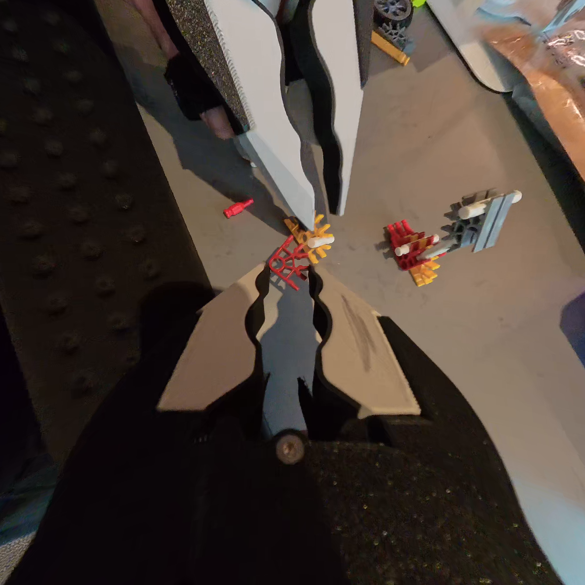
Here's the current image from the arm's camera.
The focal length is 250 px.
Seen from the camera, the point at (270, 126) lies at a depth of 10.9 cm.
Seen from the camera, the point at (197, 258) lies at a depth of 15.2 cm.
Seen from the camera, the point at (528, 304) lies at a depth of 19.4 cm.
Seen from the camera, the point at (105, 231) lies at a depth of 13.6 cm.
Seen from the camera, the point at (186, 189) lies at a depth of 16.9 cm.
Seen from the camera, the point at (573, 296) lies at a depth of 20.3 cm.
